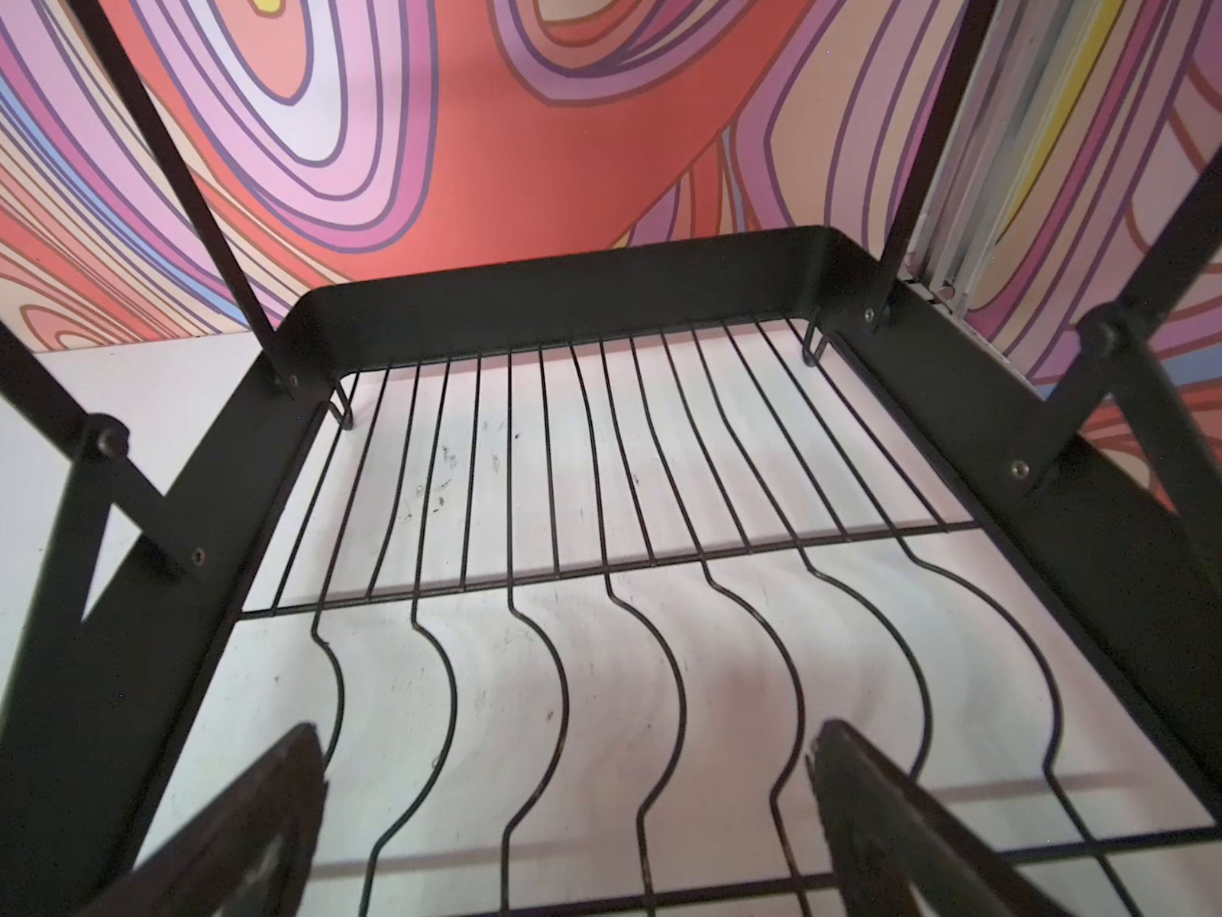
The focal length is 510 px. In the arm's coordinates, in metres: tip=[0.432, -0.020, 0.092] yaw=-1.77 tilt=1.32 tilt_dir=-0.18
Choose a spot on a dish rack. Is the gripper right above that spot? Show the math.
Dish rack: pixel (694, 450)
Going straight down, the gripper lands at: (600, 861)
Error right in the image ≈ 0.049 m
Error up in the image ≈ 0.141 m
Image right, in the arm's axes = (cos(yaw), sin(yaw)) = (cos(-1.77), sin(-1.77)) = (-0.198, -0.980)
Image up, in the arm's axes = (-sin(yaw), cos(yaw)) = (0.980, -0.198)
Move = error right × image right + error up × image up = 0.049 × (-0.198, -0.980) + 0.141 × (0.980, -0.198) = (0.128, -0.076) m
Target = tip + move = (0.432, -0.020) + (0.128, -0.076) = (0.560, -0.096) m
Distance to move = √(0.128² + (-0.076)²) = 0.149 m
Lined up (within 0.02 m)? 0.149 ≥ 0.02, so no
